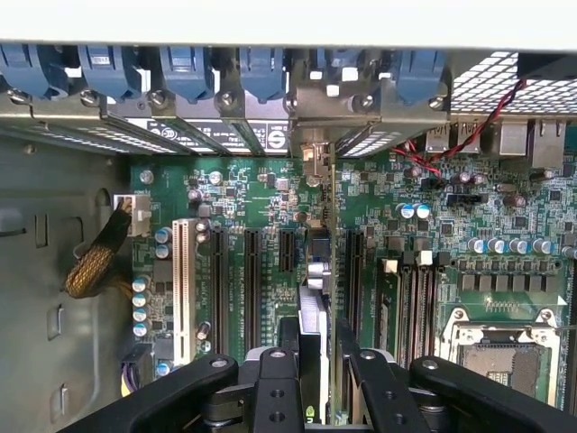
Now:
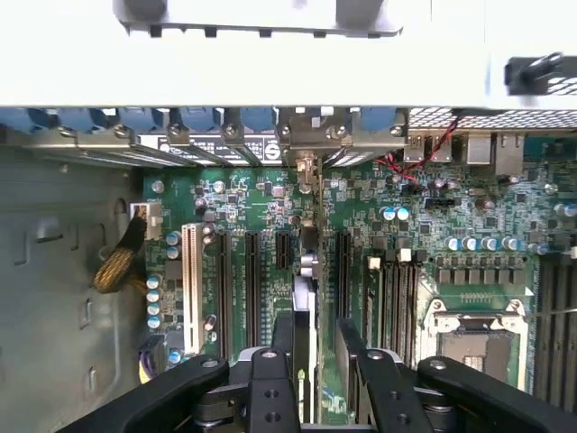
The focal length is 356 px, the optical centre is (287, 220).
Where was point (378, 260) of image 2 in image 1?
[395, 263]
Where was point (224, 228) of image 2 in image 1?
[221, 225]
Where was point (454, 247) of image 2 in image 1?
[480, 250]
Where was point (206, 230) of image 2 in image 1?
[201, 226]
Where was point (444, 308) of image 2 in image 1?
[466, 318]
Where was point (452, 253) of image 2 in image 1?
[476, 256]
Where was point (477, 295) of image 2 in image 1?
[504, 304]
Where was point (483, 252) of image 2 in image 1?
[511, 255]
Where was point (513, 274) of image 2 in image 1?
[545, 281]
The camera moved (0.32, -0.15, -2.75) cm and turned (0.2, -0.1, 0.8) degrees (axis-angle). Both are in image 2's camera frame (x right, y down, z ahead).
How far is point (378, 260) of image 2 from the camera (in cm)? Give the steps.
In image 1: (395, 263)
Lens distortion: small
With the camera's turn undone = (395, 263) rotated by (-0.2, 0.1, -0.8) degrees = (396, 263)
Disparity in x = 396 − 378 = 18 px
Pixels from centre = 396 − 287 = 109 px
Depth = (focal length × move right − pixels from centre × move ahead) ÷ disparity = (356 × 0.32 − 109 × (-2.75)) ÷ 18 = (113.92 − (-299.75)) ÷ 18 = 413.67 ÷ 18 = 23.0 cm
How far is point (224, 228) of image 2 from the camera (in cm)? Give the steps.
In image 1: (221, 225)
Lens distortion: small
With the camera's turn undone = (221, 225) rotated by (-0.2, 0.1, -0.8) degrees = (222, 227)
Disparity in x = 222 − 224 = -2 px, too small to triangulate
Depth by eye ≈ 24.3 cm
